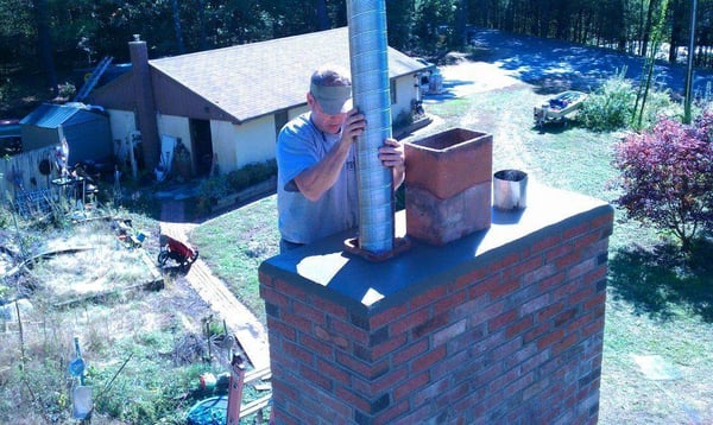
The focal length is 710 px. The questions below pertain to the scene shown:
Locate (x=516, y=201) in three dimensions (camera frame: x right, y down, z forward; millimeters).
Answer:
(745, -53, 3303)

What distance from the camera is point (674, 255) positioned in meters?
12.6

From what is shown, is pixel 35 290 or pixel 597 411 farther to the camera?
pixel 35 290

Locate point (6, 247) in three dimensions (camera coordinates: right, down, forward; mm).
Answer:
(-6383, 639, 12922)

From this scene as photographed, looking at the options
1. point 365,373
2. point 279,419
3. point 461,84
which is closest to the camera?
point 365,373

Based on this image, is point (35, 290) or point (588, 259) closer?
point (588, 259)

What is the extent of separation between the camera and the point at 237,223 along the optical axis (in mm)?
15516

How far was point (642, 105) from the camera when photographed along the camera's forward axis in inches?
862

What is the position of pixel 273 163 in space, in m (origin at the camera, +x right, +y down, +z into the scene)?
(-2.19, -1.31, 18.75)

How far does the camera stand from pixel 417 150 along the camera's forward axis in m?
2.92

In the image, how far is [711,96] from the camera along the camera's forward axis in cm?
2198

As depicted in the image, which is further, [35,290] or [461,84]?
[461,84]

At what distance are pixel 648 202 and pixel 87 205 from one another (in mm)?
11780

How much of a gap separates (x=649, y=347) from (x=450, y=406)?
294 inches

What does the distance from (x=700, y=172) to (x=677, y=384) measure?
4.83 m

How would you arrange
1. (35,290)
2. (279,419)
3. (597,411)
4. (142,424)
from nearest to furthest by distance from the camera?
(279,419)
(597,411)
(142,424)
(35,290)

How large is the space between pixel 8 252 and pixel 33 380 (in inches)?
217

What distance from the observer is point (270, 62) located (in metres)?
22.0

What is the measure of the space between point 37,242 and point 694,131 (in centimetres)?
1212

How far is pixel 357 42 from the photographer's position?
263 centimetres

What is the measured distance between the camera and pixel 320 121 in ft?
11.5

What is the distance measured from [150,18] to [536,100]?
686 inches

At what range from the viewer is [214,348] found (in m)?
9.09
